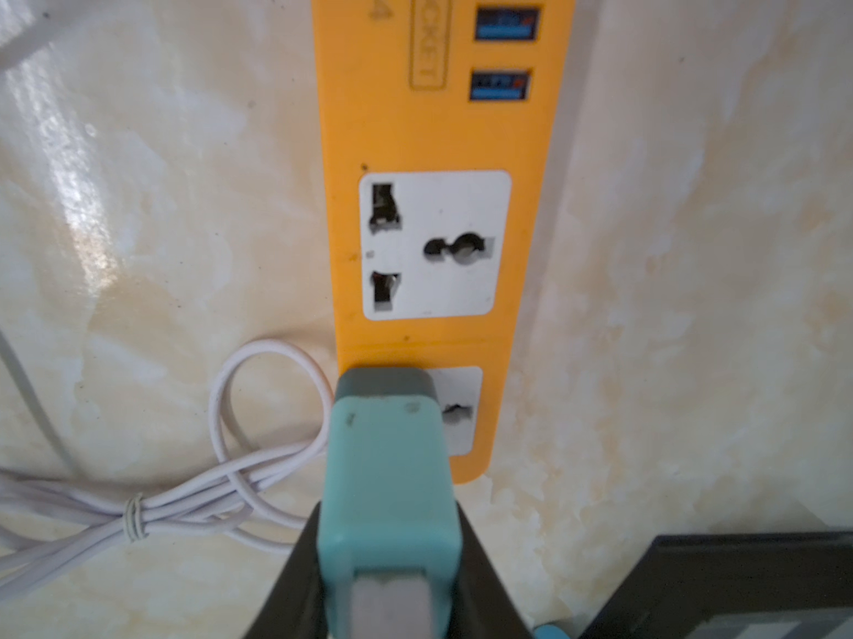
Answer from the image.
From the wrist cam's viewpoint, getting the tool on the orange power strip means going up.
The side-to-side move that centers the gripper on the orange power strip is 0.9 cm to the right.
